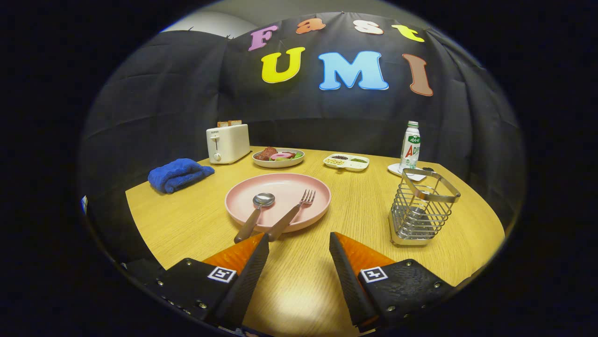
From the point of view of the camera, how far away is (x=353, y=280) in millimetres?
64

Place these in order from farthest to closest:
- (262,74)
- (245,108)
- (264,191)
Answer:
1. (245,108)
2. (262,74)
3. (264,191)

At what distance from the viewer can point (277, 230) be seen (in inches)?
6.67

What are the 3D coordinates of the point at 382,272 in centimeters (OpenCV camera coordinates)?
(4.6, 6.5, 6.2)

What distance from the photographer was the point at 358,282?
6.2 centimetres

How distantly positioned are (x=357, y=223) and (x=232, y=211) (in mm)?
221

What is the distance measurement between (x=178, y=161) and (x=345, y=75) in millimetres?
836

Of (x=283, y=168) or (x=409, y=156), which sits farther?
(x=283, y=168)

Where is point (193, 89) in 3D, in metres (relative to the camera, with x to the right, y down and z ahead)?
(-0.779, -0.697, 0.703)

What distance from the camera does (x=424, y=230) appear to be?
0.15m

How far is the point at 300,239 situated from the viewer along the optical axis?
0.21m

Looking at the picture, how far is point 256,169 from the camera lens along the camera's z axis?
53.2cm

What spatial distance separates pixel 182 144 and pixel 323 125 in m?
0.95

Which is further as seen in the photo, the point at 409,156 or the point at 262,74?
the point at 262,74

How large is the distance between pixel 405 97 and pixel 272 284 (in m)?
0.85

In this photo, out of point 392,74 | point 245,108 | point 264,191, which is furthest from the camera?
point 245,108

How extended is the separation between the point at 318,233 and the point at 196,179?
417 mm

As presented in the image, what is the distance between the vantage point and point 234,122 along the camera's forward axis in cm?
59.1

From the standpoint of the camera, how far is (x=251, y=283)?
74mm

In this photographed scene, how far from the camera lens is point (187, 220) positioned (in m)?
0.23

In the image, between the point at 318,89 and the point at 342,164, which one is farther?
the point at 318,89

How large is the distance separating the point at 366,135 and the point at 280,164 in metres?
0.46

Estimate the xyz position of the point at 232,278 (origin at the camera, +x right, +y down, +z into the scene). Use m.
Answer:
(-0.039, 0.066, 0.059)
